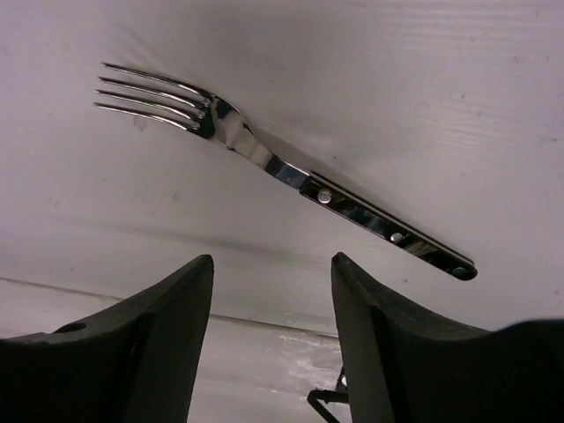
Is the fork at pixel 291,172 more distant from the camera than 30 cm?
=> no
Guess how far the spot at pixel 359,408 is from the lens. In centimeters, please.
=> 9.6 cm
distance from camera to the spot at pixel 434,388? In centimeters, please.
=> 5.4 cm
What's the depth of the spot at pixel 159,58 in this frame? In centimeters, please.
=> 14.9 cm
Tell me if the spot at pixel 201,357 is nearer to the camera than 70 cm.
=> yes
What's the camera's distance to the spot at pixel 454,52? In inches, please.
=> 5.3 in
